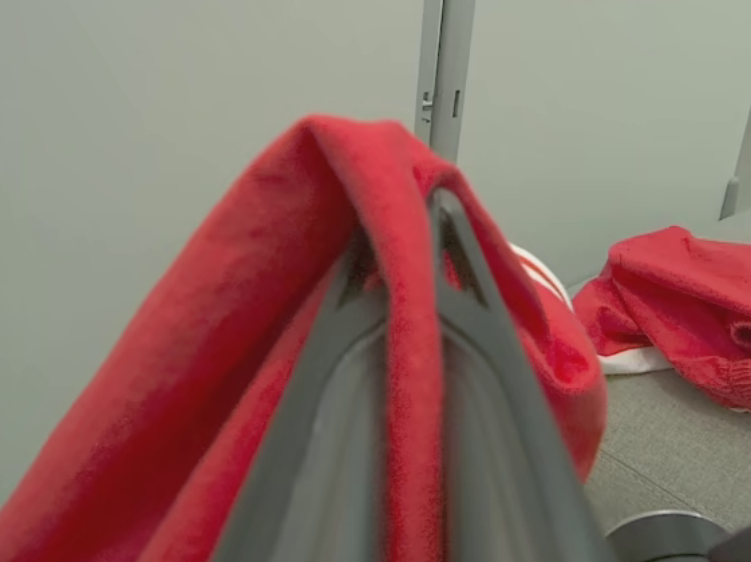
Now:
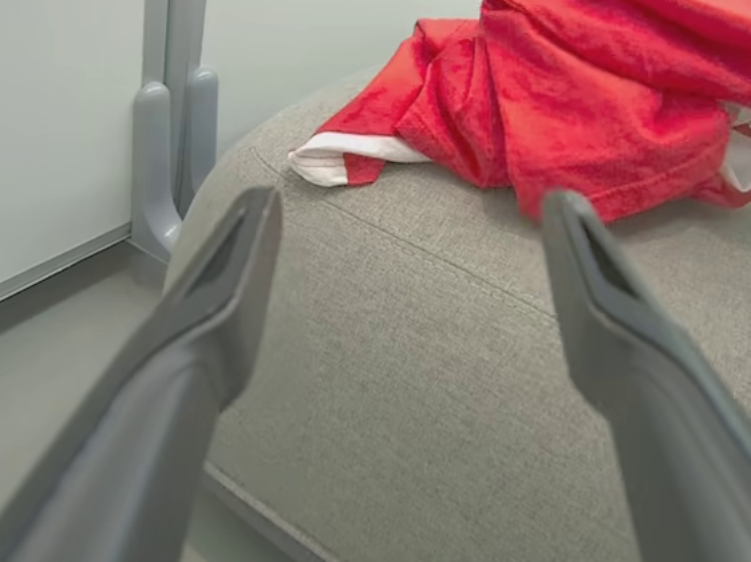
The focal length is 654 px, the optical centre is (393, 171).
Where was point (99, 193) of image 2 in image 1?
hidden
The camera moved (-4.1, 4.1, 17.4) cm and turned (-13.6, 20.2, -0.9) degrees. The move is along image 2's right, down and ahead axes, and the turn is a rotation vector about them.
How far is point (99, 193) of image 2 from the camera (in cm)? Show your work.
Same point in image 1: hidden, so can't triangulate
Depth ≈ 64.1 cm
